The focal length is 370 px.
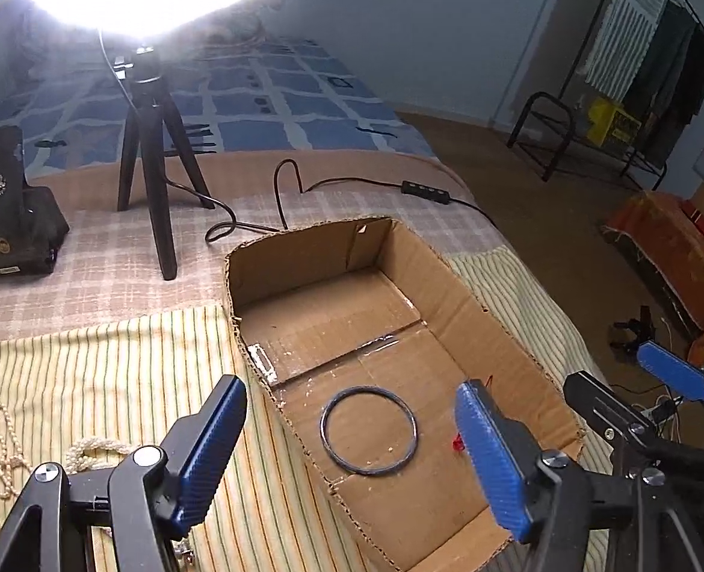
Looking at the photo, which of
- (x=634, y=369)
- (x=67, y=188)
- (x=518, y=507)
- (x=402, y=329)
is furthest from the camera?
(x=634, y=369)

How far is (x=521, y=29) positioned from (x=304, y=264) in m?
1.97

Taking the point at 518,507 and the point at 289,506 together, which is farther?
the point at 289,506

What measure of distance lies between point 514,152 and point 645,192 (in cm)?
76.0

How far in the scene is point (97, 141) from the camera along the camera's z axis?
44.7cm

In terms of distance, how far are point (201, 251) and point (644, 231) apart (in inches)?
63.85

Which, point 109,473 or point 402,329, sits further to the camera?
point 402,329

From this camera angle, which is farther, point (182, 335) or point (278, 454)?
point (182, 335)

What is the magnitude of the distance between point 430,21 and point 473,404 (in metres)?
1.80

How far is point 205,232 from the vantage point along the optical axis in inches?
14.11

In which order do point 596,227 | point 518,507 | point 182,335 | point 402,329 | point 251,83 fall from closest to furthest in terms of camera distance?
point 518,507 < point 182,335 < point 402,329 < point 251,83 < point 596,227

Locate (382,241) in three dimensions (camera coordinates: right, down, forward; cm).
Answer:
(2.9, -4.2, 34.5)

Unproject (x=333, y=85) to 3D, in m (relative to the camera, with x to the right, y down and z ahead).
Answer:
(-0.045, -0.500, 0.833)

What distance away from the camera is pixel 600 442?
28.4 centimetres

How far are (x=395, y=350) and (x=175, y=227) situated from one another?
252 millimetres

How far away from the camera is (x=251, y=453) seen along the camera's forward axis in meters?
0.22

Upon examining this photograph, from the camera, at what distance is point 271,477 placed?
0.21 metres

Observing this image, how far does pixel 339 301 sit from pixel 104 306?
0.21 meters

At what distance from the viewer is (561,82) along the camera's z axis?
1732 mm

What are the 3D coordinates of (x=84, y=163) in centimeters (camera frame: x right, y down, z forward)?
(-37.5, -17.3, 40.2)

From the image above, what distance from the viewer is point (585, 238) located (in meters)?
1.32

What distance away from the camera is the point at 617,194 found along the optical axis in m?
1.88

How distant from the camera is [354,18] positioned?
1274 mm
